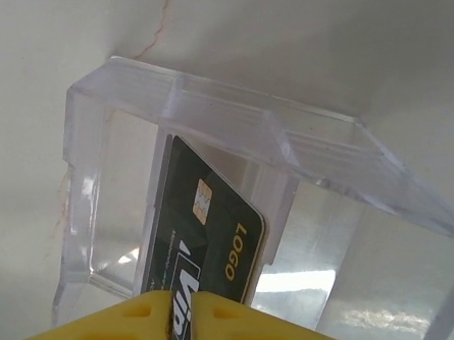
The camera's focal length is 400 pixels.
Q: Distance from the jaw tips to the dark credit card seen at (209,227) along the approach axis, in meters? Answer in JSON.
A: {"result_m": 0.018}
